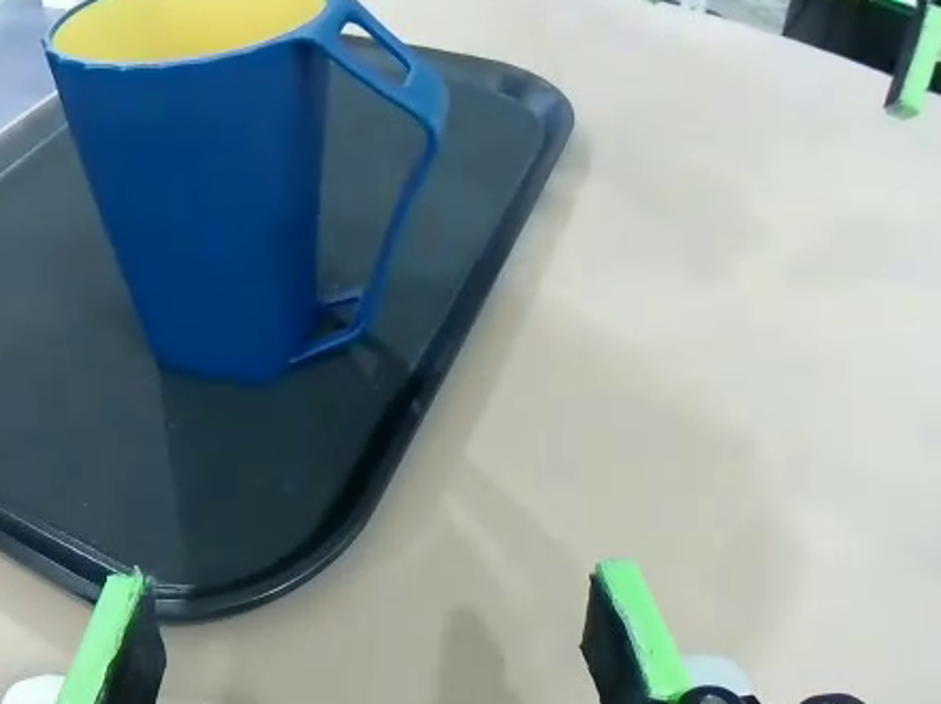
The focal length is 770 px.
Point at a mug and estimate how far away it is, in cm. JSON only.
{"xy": [235, 169], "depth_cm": 18.8}
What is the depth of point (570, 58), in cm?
44.2
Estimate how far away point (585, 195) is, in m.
0.34
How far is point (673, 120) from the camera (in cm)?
39.2
